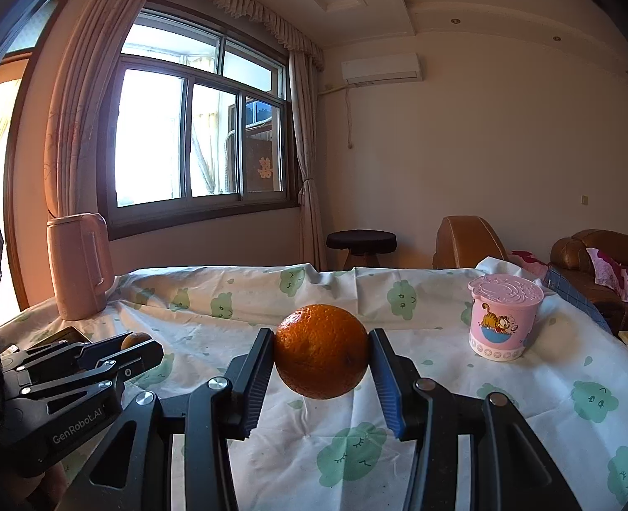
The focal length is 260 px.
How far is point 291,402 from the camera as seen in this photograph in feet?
0.696

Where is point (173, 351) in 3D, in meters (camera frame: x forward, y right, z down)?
(0.284, -0.187, 0.124)

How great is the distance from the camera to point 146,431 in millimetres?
47

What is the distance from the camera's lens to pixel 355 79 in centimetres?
213.4

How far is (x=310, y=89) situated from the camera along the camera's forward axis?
7.225 ft

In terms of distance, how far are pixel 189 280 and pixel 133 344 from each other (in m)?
0.320

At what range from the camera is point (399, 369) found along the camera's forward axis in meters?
0.084

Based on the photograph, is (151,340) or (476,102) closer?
(151,340)

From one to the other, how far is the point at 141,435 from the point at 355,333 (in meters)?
0.091

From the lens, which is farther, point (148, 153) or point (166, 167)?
point (166, 167)

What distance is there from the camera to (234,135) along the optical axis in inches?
70.84

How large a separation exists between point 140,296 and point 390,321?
1.531ft

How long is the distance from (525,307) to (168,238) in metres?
1.535

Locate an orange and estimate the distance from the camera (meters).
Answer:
(321, 351), 0.100 meters

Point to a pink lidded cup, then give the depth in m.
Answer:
[504, 321], 0.219 m

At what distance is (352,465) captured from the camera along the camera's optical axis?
0.137m

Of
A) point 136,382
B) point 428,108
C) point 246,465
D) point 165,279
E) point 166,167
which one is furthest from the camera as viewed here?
point 428,108

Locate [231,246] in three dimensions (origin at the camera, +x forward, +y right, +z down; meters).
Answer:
(1.746, -0.581, -0.068)

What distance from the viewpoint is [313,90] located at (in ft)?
7.372
